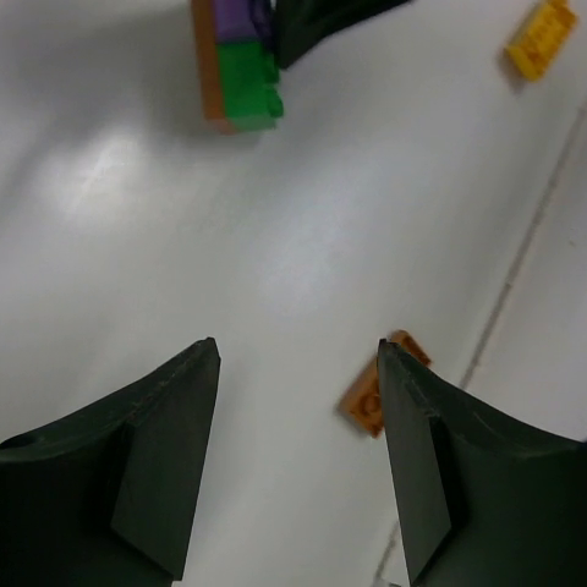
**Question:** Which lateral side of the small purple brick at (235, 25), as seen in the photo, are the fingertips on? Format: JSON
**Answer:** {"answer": "right"}

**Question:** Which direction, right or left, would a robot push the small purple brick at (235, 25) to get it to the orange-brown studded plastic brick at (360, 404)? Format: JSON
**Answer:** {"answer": "right"}

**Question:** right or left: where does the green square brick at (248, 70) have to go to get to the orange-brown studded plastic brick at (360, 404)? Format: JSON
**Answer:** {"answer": "right"}

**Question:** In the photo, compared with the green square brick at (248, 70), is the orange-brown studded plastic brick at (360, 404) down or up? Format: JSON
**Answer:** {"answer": "down"}

